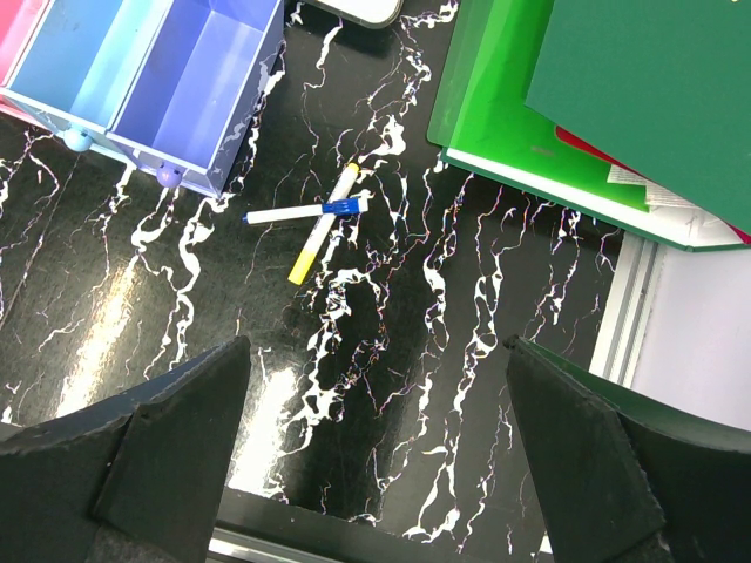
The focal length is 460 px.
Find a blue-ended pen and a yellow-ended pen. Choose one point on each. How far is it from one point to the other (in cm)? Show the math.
Blue-ended pen: pixel (353, 205), depth ~ 40.6 cm
Yellow-ended pen: pixel (324, 223), depth ~ 41.9 cm
Gap across the image ~ 3.1 cm
Depth gap = 41.9 - 40.6 = 1.3 cm
Straight-line distance = sqrt(gap across the image**2 + depth gap**2) = sqrt(3.1**2 + 1.3**2) = 3.4 cm
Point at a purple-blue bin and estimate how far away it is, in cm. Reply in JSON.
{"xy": [185, 112], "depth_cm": 41.0}
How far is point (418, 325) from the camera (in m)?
0.431
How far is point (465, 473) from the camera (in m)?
0.427
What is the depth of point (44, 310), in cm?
38.3
